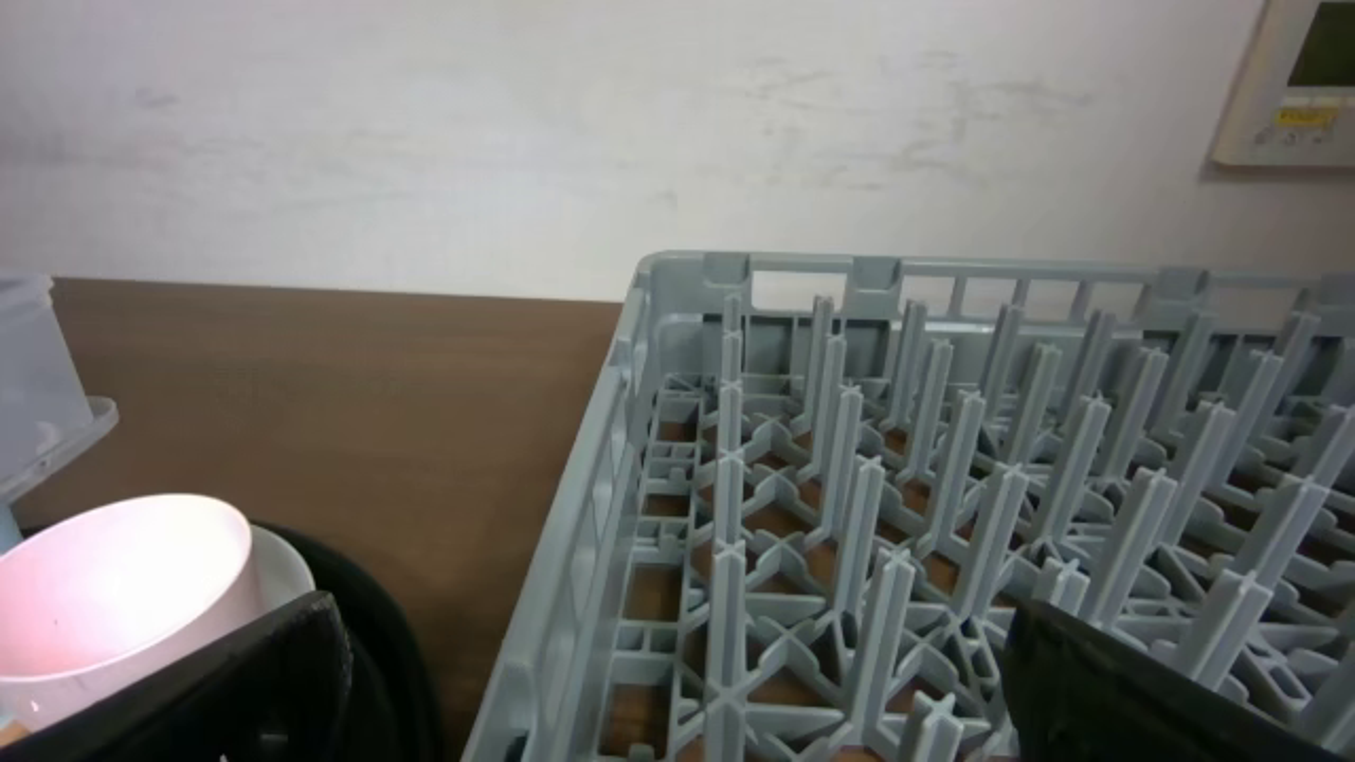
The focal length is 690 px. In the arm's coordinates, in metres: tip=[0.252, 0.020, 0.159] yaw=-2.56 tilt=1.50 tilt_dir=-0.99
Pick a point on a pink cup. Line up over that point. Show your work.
Pink cup: pixel (117, 583)
Spot straight below the gripper: below the image
Error right in the image ~ -0.181 m
Error up in the image ~ 0.094 m
Image right, in the arm's axes = (cos(yaw), sin(yaw)) = (cos(-2.56), sin(-2.56)) = (-0.836, -0.549)
Image up, in the arm's axes = (-sin(yaw), cos(yaw)) = (0.549, -0.836)
Move = error right * image right + error up * image up = -0.181 * (-0.836, -0.549) + 0.094 * (0.549, -0.836) = (0.203, 0.021) m
Goal = tip + move = (0.252, 0.020) + (0.203, 0.021) = (0.455, 0.041) m
Distance to move = sqrt(0.203**2 + 0.021**2) = 0.204 m
Lined up already (within 0.02 m)? 0.204 >= 0.02, so no
